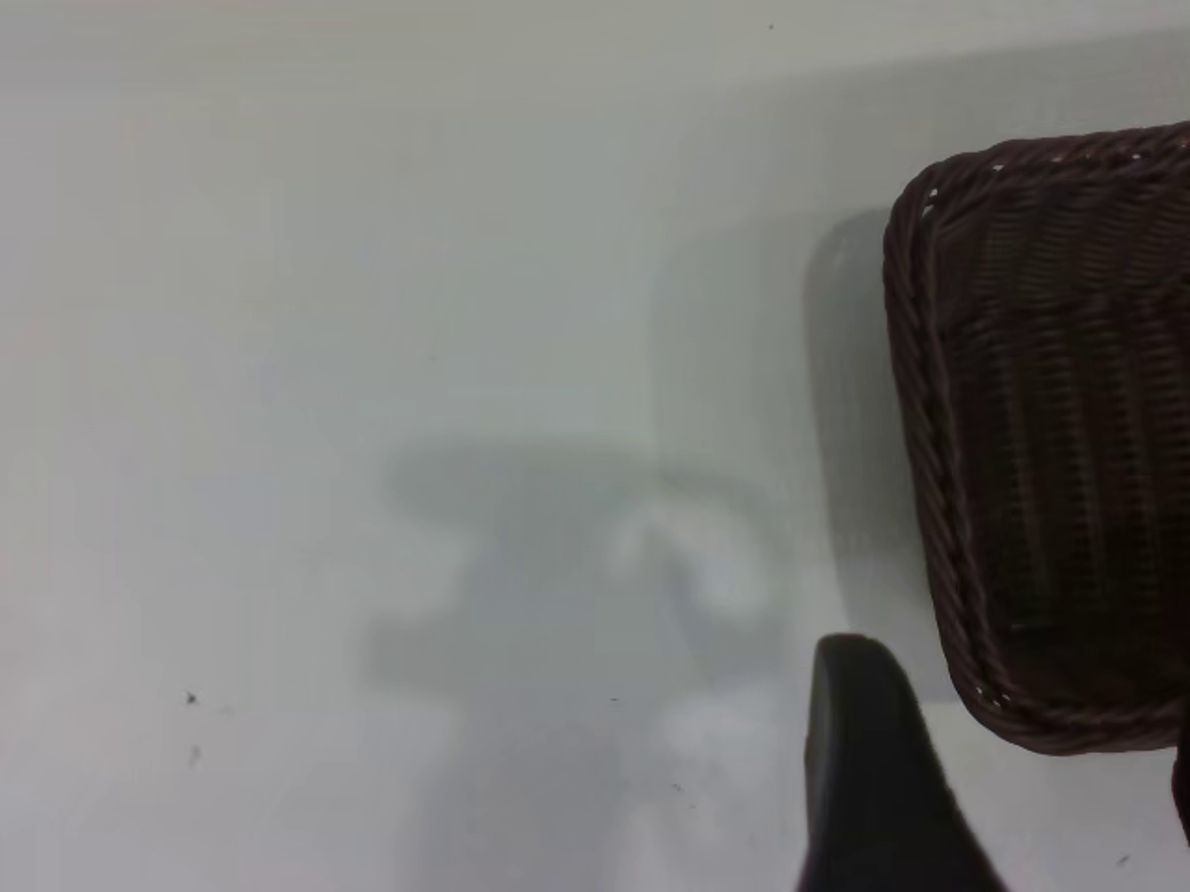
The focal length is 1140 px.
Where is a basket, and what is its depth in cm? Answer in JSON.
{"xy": [1038, 251], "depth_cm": 43.1}
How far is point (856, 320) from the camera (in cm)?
47.5
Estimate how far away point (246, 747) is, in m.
0.454
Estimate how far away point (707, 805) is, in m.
0.454
